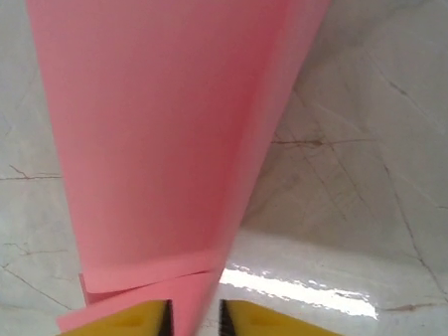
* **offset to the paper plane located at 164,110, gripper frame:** 0.9 cm left, 3.8 cm up and 4.1 cm forward
